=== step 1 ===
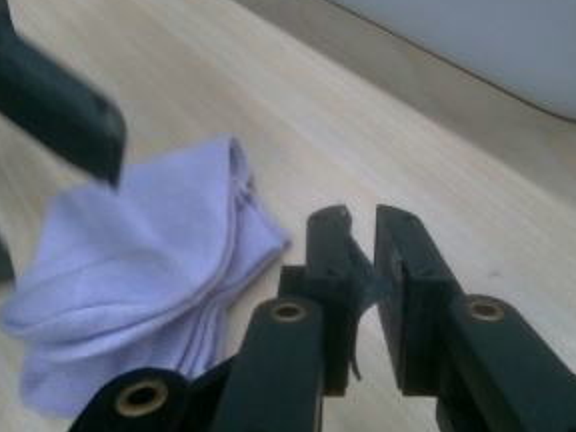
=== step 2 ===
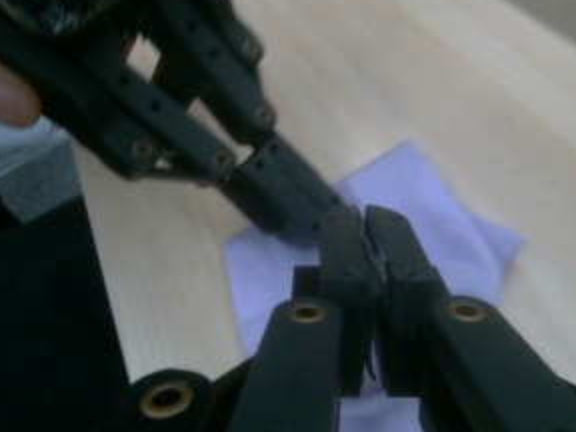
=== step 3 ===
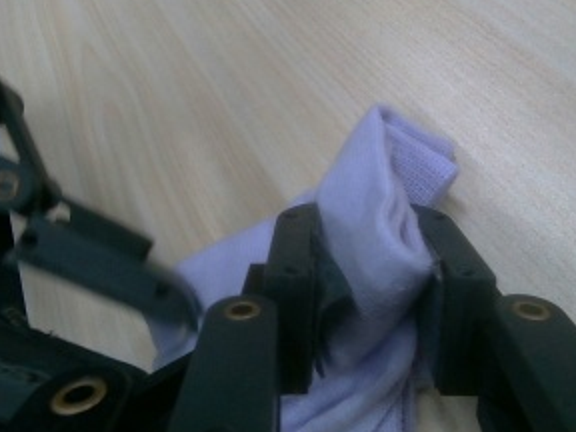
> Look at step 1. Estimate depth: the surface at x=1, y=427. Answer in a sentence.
Its depth is about 16 cm.
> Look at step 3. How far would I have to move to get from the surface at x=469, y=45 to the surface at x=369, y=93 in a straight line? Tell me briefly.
3 cm or so.
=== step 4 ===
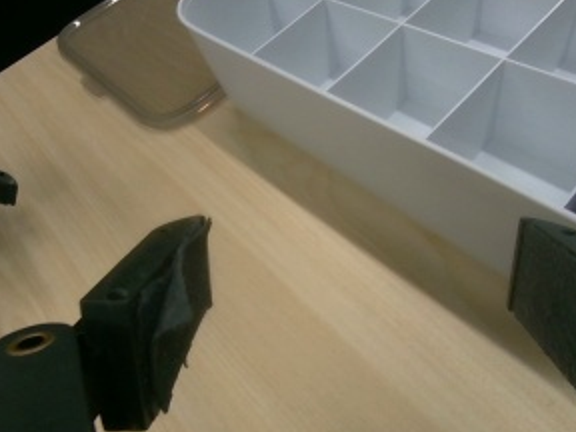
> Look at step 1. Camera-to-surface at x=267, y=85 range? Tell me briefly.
Roughly 22 cm from the viewpoint.
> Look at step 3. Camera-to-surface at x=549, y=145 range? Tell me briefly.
11 cm from the camera.
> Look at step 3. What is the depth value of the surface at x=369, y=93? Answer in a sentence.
The depth is 14 cm.
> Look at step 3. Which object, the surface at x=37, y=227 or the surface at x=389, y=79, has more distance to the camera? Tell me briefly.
The surface at x=389, y=79, by depth.
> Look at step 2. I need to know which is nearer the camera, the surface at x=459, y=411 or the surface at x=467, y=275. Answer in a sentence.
The nearer one is the surface at x=459, y=411.
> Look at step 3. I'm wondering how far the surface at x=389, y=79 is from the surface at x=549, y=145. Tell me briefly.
~5 cm
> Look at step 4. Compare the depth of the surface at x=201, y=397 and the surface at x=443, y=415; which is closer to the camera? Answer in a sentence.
The surface at x=443, y=415 is nearer.
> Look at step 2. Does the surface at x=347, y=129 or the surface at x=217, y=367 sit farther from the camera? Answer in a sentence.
I think the surface at x=347, y=129.
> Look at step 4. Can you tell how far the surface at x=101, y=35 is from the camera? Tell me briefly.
Around 43 cm.
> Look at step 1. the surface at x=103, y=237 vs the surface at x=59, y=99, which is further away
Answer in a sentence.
The surface at x=103, y=237 lies farther out.
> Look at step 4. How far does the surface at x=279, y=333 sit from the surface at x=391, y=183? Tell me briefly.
roughly 9 cm
